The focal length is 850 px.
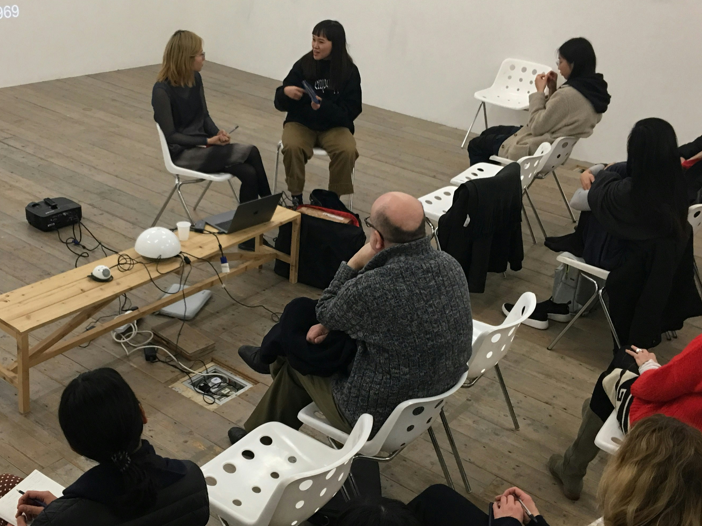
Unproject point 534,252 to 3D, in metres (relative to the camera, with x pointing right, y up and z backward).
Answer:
(1.16, 0.06, -5.53)

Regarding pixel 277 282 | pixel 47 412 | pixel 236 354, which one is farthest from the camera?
pixel 277 282

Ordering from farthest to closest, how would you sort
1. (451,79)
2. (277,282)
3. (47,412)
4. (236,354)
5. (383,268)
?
(451,79)
(277,282)
(236,354)
(47,412)
(383,268)

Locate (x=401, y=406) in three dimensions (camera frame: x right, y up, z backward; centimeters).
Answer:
(15, -45, -265)

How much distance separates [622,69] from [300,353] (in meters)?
4.95

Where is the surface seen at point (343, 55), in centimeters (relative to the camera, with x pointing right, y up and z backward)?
(-5, 129, -536)

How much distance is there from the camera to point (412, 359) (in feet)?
8.96

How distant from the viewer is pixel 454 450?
3.30m

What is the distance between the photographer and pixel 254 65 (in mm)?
8789

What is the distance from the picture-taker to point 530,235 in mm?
5699

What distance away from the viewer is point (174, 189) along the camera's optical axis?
498cm

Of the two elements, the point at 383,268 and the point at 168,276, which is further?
the point at 168,276

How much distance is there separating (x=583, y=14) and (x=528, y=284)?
290cm

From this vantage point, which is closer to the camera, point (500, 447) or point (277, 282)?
point (500, 447)

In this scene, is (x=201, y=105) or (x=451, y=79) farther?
(x=451, y=79)

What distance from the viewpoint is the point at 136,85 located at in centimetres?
801

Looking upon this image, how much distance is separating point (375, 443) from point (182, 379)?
1350 mm

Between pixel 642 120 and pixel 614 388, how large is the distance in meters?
1.37

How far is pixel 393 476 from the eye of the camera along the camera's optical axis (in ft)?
11.1

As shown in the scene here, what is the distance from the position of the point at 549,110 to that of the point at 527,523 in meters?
3.44

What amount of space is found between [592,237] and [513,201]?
43cm

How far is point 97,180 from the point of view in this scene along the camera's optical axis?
5.75m

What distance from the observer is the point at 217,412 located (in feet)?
11.8
